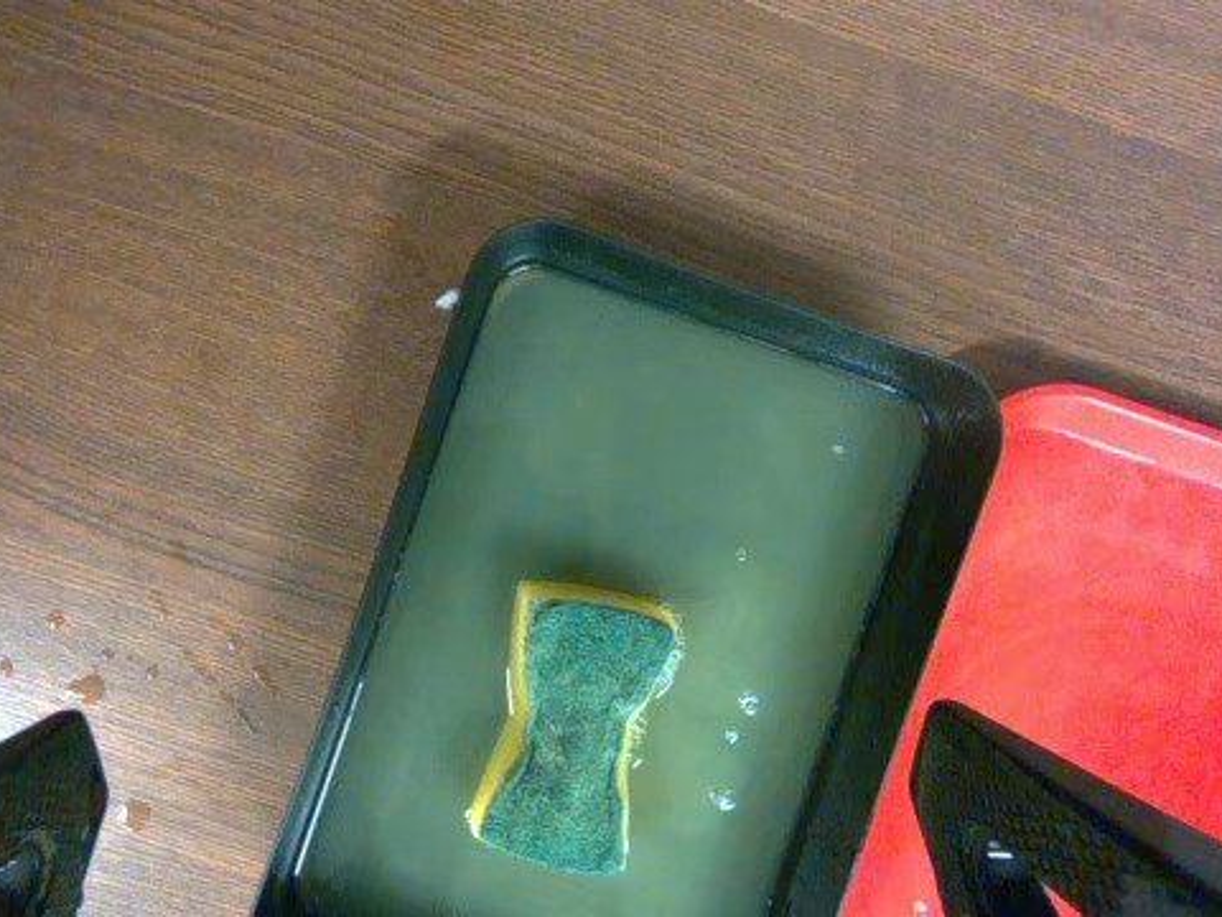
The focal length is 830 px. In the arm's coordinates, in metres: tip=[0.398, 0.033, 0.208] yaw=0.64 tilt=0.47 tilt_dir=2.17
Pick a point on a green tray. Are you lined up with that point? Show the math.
Green tray: pixel (436, 485)
Spot straight below the gripper: (499, 561)
Gap right in the picture ≈ -0.024 m
Gap up in the picture ≈ 0.028 m
Picture right, in the arm's axes = (cos(yaw), sin(yaw)) = (cos(0.64), sin(0.64)) = (0.802, 0.597)
Picture up, in the arm's axes = (-sin(yaw), cos(yaw)) = (-0.597, 0.802)
Move = gap right × picture right + gap up × picture up = -0.024 × (0.802, 0.597) + 0.028 × (-0.597, 0.802) = (-0.036, 0.008) m
New position = tip + move = (0.398, 0.033) + (-0.036, 0.008) = (0.362, 0.041) m
Length of the move = √((-0.036)² + 0.008²) = 0.037 m
Lined up (within 0.02 m)? 0.037 ≥ 0.02, so no
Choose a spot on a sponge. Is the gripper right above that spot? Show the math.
Sponge: pixel (576, 727)
Spot straight below the gripper: (499, 561)
Gap right in the picture ≈ 0.015 m
Gap up in the picture ≈ -0.017 m
Picture right, in the arm's axes = (cos(yaw), sin(yaw)) = (cos(0.64), sin(0.64)) = (0.802, 0.597)
Picture up, in the arm's axes = (-sin(yaw), cos(yaw)) = (-0.597, 0.802)
Move = gap right × picture right + gap up × picture up = 0.015 × (0.802, 0.597) + (-0.017) × (-0.597, 0.802) = (0.022, -0.005) m
New position = tip + move = (0.398, 0.033) + (0.022, -0.005) = (0.420, 0.028) m
Length of the move = √(0.022² + (-0.005)²) = 0.023 m
Lined up (within 0.02 m)? 0.023 ≥ 0.02, so no
